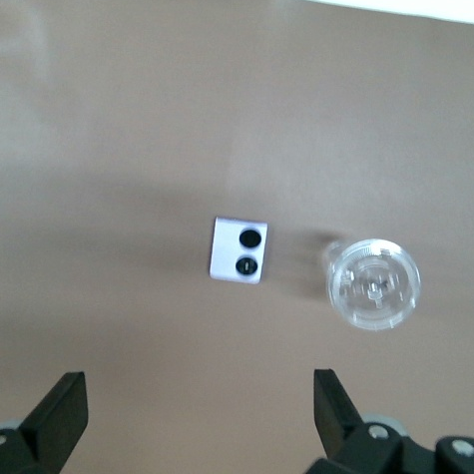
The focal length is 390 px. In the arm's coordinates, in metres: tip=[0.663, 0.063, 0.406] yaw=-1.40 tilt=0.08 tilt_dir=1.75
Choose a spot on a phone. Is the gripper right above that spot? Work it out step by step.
Phone: at (237, 251)
Going straight down, the gripper lands at: (238, 244)
Offset right in the image ≈ 0.000 m
Offset up in the image ≈ -0.010 m
Image right, in the arm's axes = (cos(yaw), sin(yaw)) = (cos(-1.40), sin(-1.40)) = (0.170, -0.985)
Image up, in the arm's axes = (-sin(yaw), cos(yaw)) = (0.985, 0.170)
Move = offset right × image right + offset up × image up = 0.000 × (0.170, -0.985) + (-0.010) × (0.985, 0.170) = (-0.010, -0.002) m
Target = tip + move = (0.663, 0.063) + (-0.010, -0.002) = (0.653, 0.061) m
Distance to move = √((-0.010)² + (-0.002)²) = 0.010 m
Lined up (within 0.02 m)? 0.010 < 0.02, so yes
